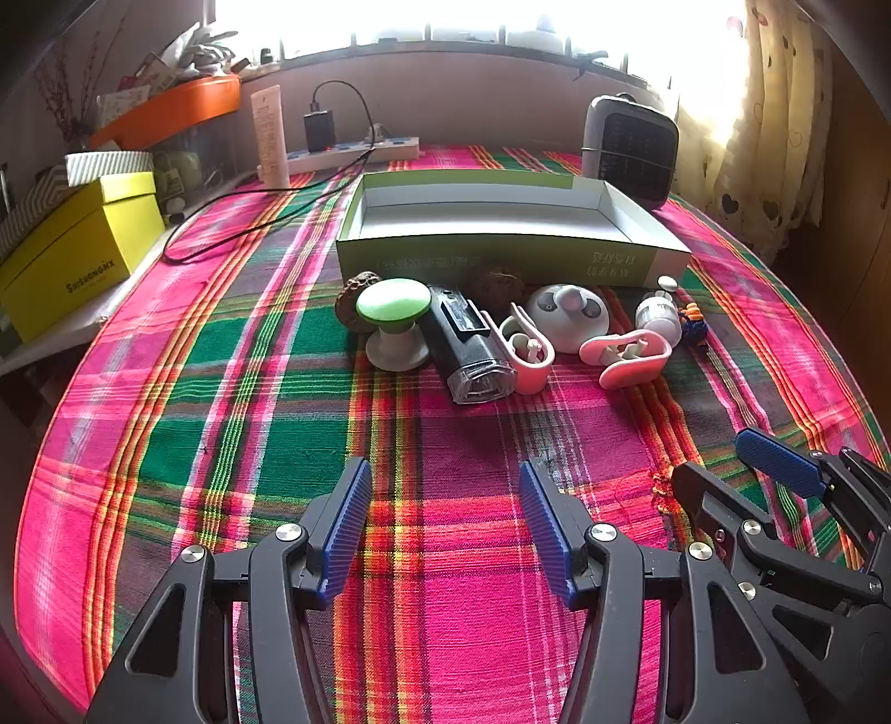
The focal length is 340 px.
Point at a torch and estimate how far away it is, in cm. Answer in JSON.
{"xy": [474, 346], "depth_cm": 14.0}
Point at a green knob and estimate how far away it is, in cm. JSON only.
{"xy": [392, 323], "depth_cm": 13.8}
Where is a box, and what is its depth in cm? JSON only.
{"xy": [501, 250], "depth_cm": 18.2}
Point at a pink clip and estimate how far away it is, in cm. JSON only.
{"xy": [529, 356], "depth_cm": 14.8}
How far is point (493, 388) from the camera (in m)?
0.140
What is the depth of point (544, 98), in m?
0.479
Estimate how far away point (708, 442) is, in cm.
13.1
